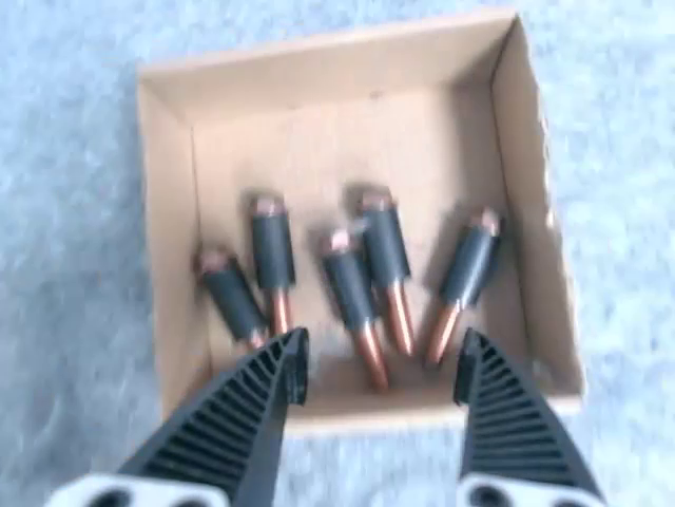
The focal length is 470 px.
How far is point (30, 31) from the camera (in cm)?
25.1
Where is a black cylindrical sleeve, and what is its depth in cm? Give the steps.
Location: (345, 266)
Endpoints: (340, 253), (363, 323)
Span in pixels = sqrt((363 - 340)^2 + (323 - 253)^2) = 74 px
Physical span ≈ 3.2 cm
Depth = focal length * physical span / span in pixels = 470 * 3.2 / 74 = 20.3 cm
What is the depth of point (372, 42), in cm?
18.4
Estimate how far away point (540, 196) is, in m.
0.179
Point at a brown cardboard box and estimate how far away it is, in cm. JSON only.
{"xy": [423, 108], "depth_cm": 22.8}
